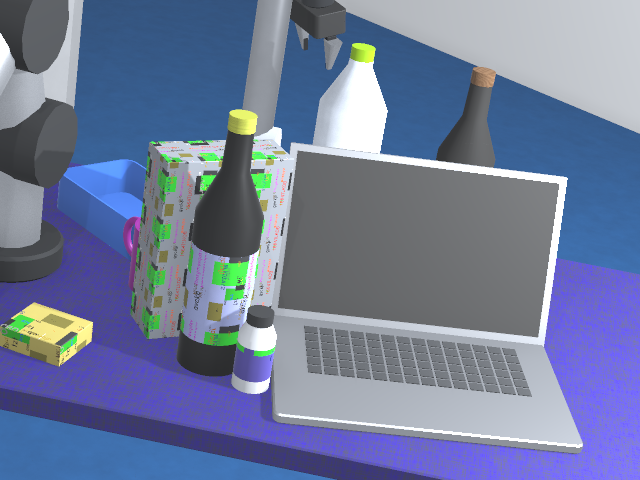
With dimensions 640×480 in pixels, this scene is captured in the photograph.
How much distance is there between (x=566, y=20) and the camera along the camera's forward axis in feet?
17.47

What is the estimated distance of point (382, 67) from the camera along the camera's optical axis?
545.0cm

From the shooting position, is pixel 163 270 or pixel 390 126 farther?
pixel 390 126

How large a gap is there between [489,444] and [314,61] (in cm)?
397.1

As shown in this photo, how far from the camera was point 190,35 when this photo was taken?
544.2 cm

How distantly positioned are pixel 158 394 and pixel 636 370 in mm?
616

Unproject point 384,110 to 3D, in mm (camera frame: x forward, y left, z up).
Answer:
(1769, -82, 165)

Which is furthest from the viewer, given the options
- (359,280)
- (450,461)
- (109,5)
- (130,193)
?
(109,5)

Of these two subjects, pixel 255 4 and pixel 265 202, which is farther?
pixel 255 4

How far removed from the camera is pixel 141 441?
2.81 m

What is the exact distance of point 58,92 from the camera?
400.1 centimetres

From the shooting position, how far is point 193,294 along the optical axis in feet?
5.05

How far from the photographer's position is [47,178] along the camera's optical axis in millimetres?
1672

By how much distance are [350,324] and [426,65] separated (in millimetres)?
3960

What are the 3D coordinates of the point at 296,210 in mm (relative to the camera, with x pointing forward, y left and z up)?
(1693, 29, 36)

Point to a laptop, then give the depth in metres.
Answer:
(418,300), 1.718 metres

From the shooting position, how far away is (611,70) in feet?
17.14

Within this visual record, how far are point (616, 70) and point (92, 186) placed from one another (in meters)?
3.60
